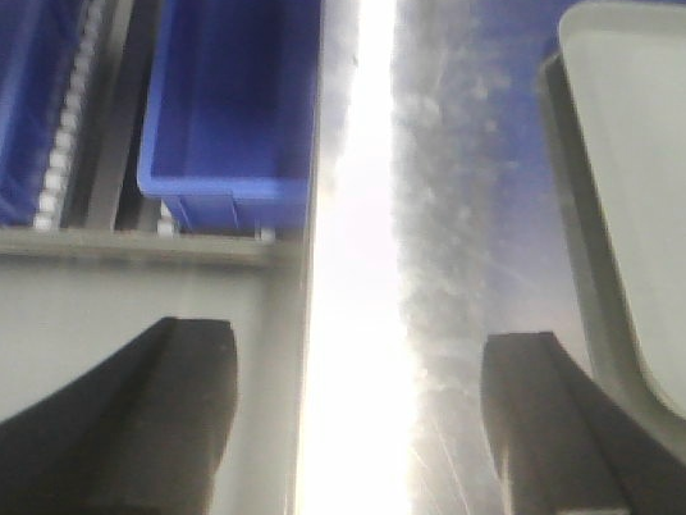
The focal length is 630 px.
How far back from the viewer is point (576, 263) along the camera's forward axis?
0.955 feet

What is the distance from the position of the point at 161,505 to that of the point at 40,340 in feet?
3.31

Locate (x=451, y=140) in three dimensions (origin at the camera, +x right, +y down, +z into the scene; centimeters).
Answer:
(5.5, -6.0, 31.9)

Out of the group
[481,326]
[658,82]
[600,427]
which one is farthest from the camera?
[658,82]

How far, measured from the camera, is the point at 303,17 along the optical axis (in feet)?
3.43

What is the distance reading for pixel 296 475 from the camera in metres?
0.24

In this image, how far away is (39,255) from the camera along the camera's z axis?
3.356 feet

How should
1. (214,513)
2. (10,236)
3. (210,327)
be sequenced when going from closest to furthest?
(210,327)
(10,236)
(214,513)

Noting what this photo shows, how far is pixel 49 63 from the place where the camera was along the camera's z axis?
0.88 meters

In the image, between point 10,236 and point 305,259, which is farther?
point 10,236

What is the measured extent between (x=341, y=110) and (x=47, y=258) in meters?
0.85

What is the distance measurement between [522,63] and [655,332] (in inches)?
6.37

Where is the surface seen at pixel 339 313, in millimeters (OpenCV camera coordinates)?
(-1, 24, 271)

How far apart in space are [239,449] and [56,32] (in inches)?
26.37

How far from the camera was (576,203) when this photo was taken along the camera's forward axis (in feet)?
1.01

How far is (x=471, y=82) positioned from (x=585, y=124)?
0.07 metres

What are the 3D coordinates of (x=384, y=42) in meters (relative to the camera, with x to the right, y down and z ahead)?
(0.023, -0.119, 0.347)

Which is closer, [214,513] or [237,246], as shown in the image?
[237,246]

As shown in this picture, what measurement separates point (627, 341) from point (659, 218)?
0.07 meters

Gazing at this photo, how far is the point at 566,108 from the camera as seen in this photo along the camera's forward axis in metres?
0.34

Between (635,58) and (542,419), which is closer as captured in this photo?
(542,419)

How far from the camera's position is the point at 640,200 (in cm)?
30.5

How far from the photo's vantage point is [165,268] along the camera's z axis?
1.04 meters
